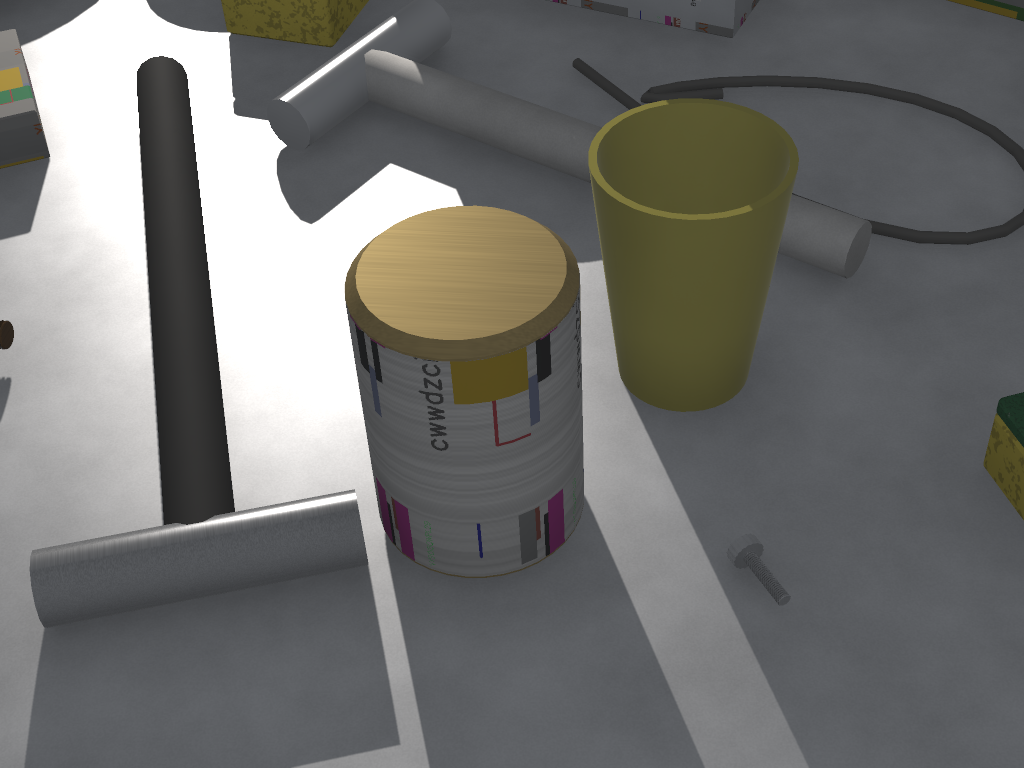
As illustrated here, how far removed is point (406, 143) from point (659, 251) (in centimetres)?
23.5

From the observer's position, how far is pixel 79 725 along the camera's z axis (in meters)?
0.483

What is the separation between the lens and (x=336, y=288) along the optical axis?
637 mm

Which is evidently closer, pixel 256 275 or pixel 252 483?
pixel 252 483

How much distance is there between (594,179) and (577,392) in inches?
3.10

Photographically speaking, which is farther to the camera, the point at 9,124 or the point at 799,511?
the point at 9,124

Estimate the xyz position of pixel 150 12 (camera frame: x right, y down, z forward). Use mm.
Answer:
(-196, -202, 815)

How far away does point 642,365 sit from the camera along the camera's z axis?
563mm

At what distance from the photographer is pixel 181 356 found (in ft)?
1.877

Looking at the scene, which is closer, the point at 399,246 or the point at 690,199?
the point at 399,246

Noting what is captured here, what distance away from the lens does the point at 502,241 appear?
478 millimetres

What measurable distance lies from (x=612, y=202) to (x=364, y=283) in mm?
97

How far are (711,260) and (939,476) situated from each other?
0.119 m

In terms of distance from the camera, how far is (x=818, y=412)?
571mm

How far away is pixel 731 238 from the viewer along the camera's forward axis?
50.6 cm

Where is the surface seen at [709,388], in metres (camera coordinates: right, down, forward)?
(0.074, 0.002, 0.565)

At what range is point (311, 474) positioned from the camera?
1.835 feet

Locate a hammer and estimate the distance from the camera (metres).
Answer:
(188,426), 0.544 metres

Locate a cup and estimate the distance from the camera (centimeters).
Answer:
(689, 262), 51.3 centimeters
